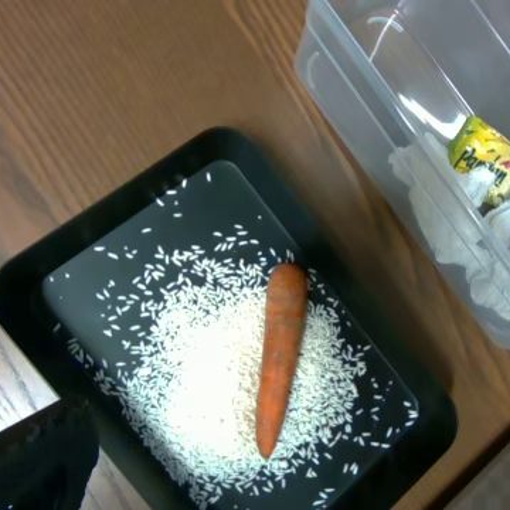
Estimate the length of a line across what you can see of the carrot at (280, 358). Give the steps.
Real span: about 12.8 cm
Opposite edges: (272, 451), (290, 264)
Span in the image = sqrt((290 - 272)^2 + (451 - 264)^2) = 188 px
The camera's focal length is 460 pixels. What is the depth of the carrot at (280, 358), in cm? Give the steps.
Distance from the camera = focal length * real span / span in the image = 460 * 12.8 / 188 = 31.3 cm
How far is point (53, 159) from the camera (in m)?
0.311
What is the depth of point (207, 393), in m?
0.315
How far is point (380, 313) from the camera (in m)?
0.336
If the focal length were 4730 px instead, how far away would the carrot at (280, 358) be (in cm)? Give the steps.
Distance from the camera = focal length * real span / span in the image = 4730 * 12.8 / 188 = 322.0 cm
